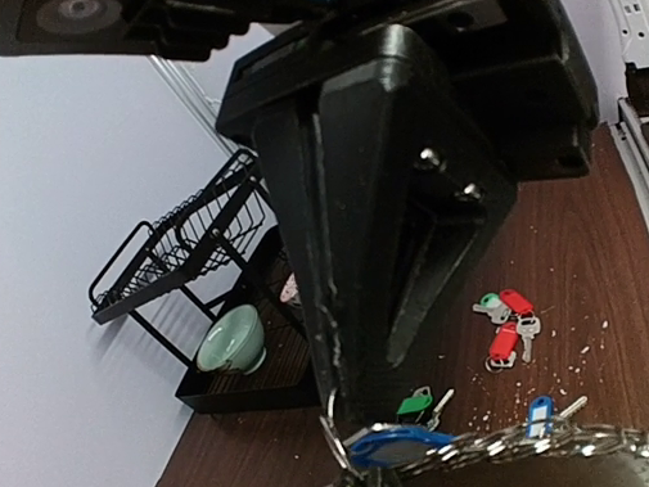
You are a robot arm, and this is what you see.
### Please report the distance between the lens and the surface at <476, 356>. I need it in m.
around 0.417 meters

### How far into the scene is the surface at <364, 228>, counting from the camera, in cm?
around 8.6 centimeters

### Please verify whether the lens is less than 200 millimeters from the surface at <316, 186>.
yes

